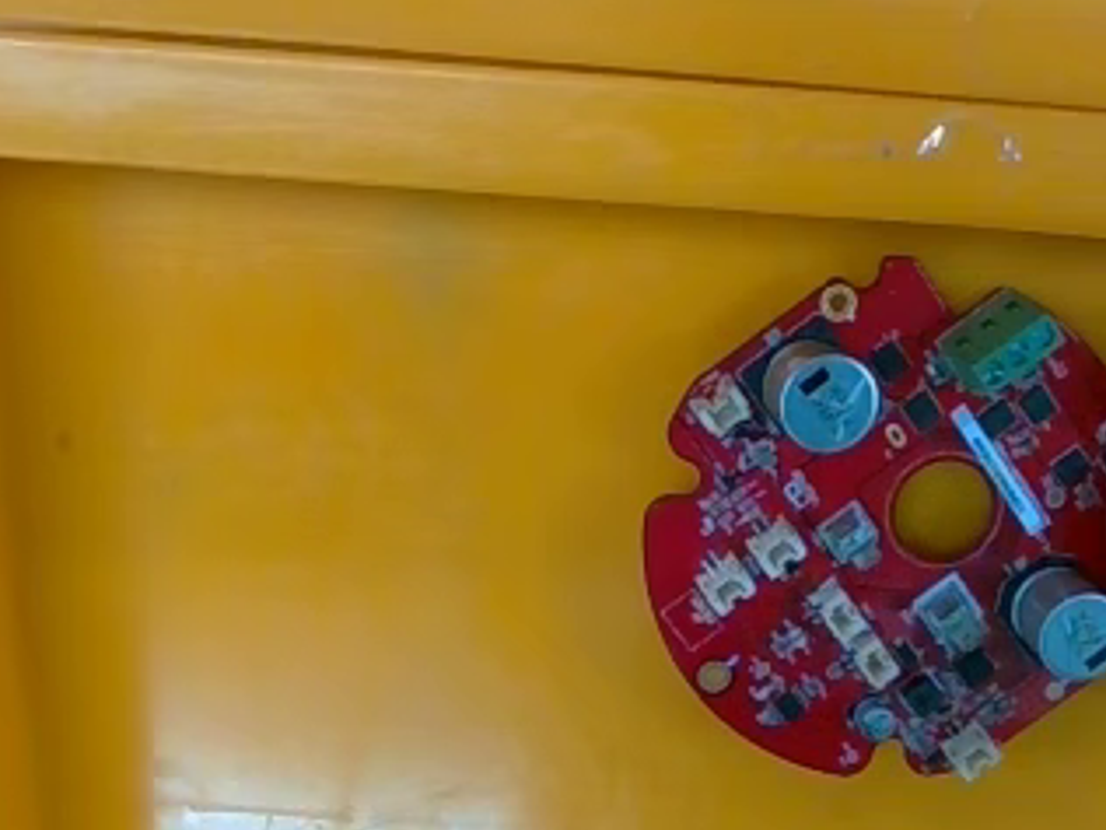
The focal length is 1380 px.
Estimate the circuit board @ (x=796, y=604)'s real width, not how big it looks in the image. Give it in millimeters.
80 millimeters
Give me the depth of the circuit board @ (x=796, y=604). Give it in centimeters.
24.4 centimeters
